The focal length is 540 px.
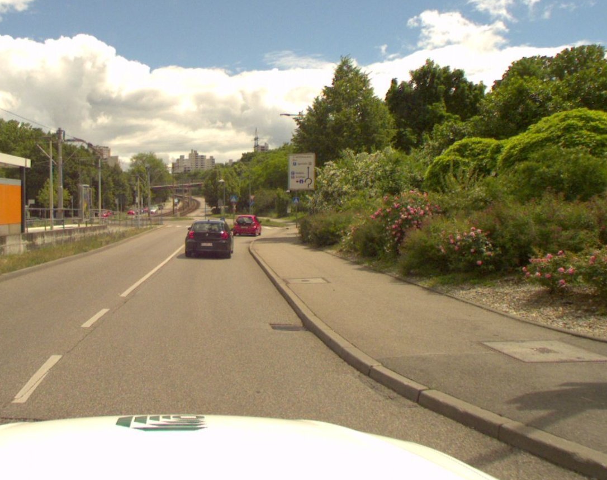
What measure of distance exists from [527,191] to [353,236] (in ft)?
20.1

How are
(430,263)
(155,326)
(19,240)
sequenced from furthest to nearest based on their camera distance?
(19,240) → (430,263) → (155,326)

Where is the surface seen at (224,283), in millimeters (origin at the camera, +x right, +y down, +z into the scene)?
(-1891, 1005, 12574)

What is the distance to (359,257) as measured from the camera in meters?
17.6

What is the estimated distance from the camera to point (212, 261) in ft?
59.8

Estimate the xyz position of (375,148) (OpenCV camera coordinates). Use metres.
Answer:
(3.66, -5.21, 33.15)

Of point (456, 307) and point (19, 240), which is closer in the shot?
point (456, 307)

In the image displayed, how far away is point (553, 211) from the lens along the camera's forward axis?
1054cm

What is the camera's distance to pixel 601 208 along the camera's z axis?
10900mm

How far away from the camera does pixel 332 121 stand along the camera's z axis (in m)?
31.4

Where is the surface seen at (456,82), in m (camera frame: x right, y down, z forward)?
(11.64, -12.82, 48.83)

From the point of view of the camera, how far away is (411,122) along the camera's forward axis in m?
43.1

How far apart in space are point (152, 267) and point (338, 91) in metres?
20.3

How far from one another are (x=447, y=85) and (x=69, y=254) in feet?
129

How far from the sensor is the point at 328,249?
21796mm

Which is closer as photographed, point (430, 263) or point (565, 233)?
point (565, 233)

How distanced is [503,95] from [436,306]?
73.3ft

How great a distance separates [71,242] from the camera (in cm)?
2292

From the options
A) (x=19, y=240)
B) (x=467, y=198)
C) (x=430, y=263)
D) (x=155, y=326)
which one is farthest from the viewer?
(x=19, y=240)

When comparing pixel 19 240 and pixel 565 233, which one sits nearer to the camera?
pixel 565 233

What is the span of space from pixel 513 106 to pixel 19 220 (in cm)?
2333

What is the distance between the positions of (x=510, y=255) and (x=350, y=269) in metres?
4.54

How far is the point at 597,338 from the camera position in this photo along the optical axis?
276 inches
